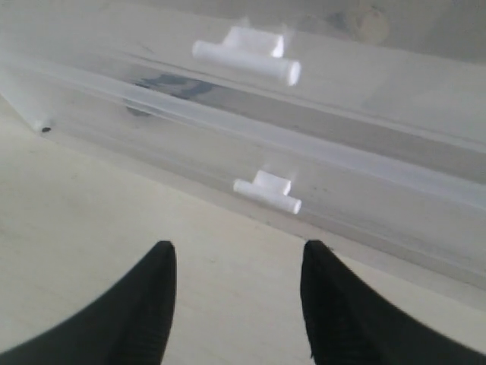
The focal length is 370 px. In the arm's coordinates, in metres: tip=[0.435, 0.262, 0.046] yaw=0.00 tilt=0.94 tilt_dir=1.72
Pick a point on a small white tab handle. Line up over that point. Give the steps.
Small white tab handle: at (269, 189)
Where the gripper would land: (261, 306)
Error right in the picture ≈ 0.008 m
Error up in the picture ≈ 0.039 m
Picture right, in the arm's axes = (cos(yaw), sin(yaw)) = (cos(0.00), sin(0.00)) = (1.000, 0.000)
Picture up, in the arm's axes = (-sin(yaw), cos(yaw)) = (0.000, 1.000)
Move = error right × picture right + error up × picture up = 0.008 × (1.000, 0.000) + 0.039 × (0.000, 1.000) = (0.008, 0.039) m
New position = tip + move = (0.435, 0.262) + (0.008, 0.039) = (0.443, 0.301) m
Length of the move = √(0.008² + 0.039²) = 0.040 m
Lined up to begin with (within 0.02 m)? 0.040 ≥ 0.02, so no
